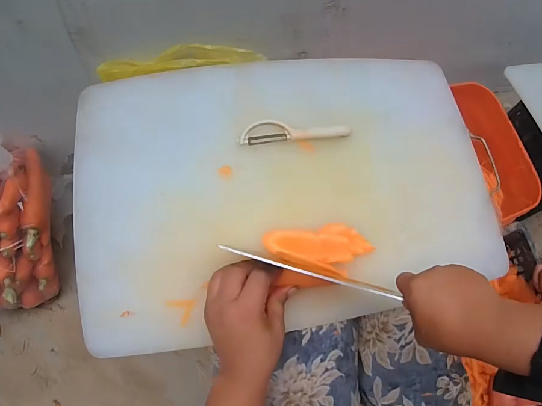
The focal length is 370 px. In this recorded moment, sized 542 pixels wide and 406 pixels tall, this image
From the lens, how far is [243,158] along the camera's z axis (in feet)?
1.461

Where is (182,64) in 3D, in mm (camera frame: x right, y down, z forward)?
(-162, -249, 621)

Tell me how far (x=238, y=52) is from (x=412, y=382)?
0.600m

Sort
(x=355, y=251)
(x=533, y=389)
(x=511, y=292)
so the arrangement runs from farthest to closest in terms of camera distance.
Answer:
(x=511, y=292) → (x=355, y=251) → (x=533, y=389)

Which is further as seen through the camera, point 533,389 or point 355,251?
point 355,251

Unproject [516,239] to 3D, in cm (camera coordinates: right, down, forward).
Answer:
(52.1, 7.5, 66.2)

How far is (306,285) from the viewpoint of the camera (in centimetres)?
38.6

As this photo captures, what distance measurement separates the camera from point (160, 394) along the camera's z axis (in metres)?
0.724

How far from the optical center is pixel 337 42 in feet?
2.506

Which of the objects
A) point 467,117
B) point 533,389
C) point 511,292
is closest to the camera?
point 533,389

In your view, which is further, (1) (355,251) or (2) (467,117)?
(2) (467,117)

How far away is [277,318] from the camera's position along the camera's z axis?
0.357 meters

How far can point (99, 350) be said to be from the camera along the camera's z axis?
35.5 cm

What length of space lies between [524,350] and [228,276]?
0.880 feet

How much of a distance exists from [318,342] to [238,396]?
0.116 metres

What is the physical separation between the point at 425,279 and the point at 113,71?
606mm

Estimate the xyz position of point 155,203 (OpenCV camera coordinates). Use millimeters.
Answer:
(-136, 0, 421)

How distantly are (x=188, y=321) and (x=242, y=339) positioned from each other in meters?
0.089

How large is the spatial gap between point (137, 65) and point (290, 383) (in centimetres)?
57.6

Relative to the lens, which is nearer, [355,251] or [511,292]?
[355,251]

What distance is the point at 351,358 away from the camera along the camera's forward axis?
0.406m

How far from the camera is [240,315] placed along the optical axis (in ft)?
1.050

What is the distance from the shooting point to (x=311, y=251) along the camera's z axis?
40.4 cm
